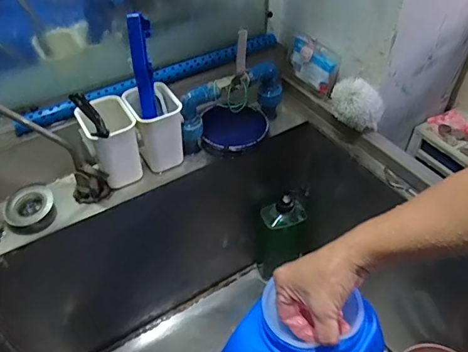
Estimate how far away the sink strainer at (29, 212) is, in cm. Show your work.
Opposite edges: (2, 210), (56, 210)
Actual span ≈ 7.9 cm
Span in pixels = 56 − 2 = 54 px
Focal length ≈ 430 px
Depth = focal length × actual span / span in pixels = 430 × 7.9 / 54 = 62.9 cm
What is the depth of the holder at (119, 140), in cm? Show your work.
Opposite edges: (94, 99), (132, 183)
Actual span ≈ 14.1 cm
Span in pixels = √((132 − 94)² + (183 − 99)²) = 92 px
Depth = focal length × actual span / span in pixels = 430 × 14.1 / 92 = 65.9 cm
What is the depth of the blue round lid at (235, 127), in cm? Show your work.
Opposite edges: (203, 129), (269, 129)
Actual span ≈ 11.5 cm
Span in pixels = 269 − 203 = 66 px
Depth = focal length × actual span / span in pixels = 430 × 11.5 / 66 = 74.9 cm
